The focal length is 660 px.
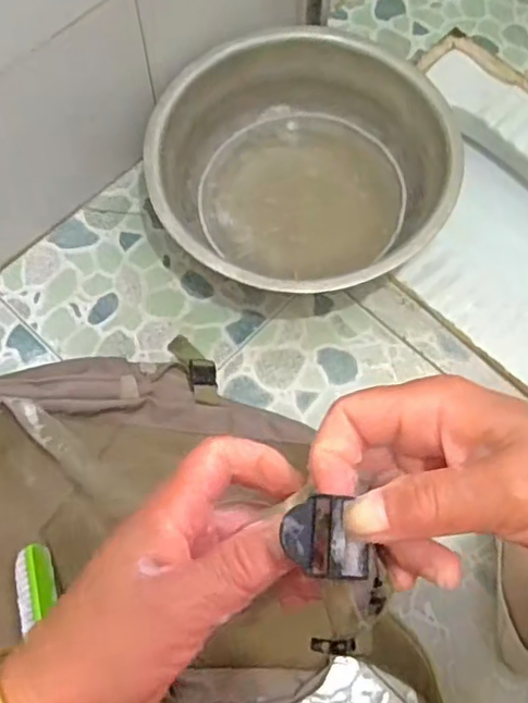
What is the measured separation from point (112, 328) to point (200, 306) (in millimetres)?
108

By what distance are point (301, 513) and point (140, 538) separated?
0.189 feet

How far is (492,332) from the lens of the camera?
2.703 ft

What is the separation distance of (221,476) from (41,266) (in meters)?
0.617

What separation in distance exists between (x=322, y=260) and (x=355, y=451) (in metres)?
0.604

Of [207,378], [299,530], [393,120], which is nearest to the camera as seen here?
[299,530]

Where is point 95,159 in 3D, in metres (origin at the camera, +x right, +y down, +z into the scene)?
(-0.201, -0.229, 0.793)

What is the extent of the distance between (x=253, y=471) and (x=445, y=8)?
96.2 centimetres

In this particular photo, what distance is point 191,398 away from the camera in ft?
2.377

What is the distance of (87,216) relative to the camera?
0.845 m

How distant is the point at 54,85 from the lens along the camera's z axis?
69.6 cm

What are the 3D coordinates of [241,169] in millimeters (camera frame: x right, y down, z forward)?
(-30, -238, 863)

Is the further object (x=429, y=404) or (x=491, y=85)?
(x=491, y=85)

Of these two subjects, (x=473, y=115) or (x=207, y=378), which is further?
(x=473, y=115)

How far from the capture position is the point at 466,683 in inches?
25.91

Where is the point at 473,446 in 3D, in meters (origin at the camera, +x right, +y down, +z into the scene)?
(0.074, 0.034, 0.232)

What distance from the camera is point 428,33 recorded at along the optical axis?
97.5 centimetres

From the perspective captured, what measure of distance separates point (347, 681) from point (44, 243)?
23.92 inches

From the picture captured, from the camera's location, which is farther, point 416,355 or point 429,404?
point 416,355

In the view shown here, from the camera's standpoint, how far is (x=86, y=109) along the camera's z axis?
738mm

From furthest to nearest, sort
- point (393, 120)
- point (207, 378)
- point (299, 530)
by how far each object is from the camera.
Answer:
point (393, 120) → point (207, 378) → point (299, 530)

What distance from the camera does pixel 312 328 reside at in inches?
31.29

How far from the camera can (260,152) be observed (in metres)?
0.872
